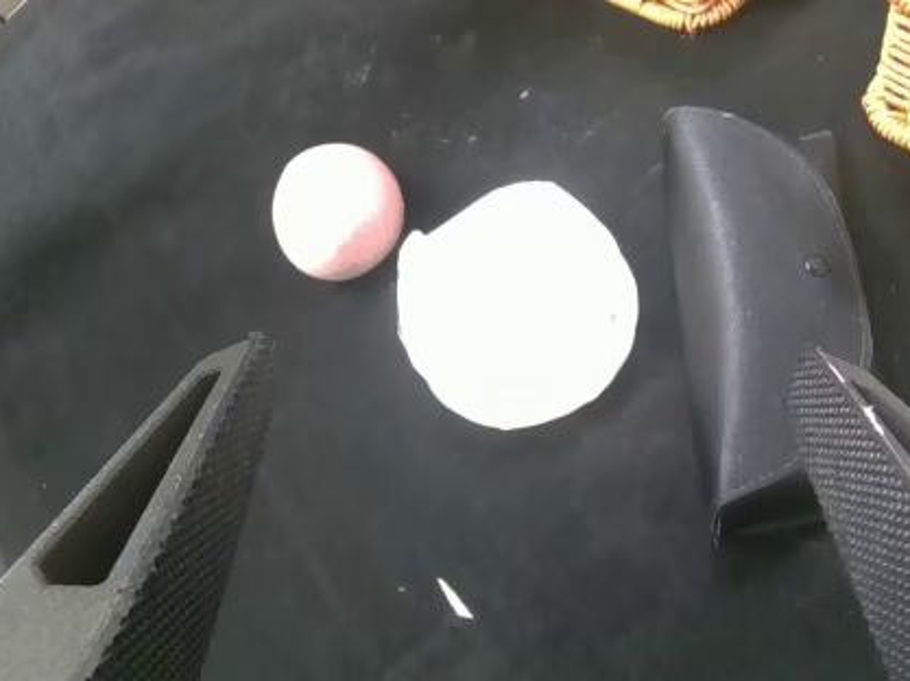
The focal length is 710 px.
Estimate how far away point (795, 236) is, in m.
0.264
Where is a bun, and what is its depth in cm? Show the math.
Location: (339, 212)
Edges: (339, 142), (339, 280)
Size in the image = 280 − 142 = 138 px
Actual size ≈ 6.8 cm
Depth = focal length × actual size ÷ size in the image = 710 × 6.8 ÷ 138 = 35.0 cm
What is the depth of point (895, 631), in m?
0.094
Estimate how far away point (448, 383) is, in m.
0.309
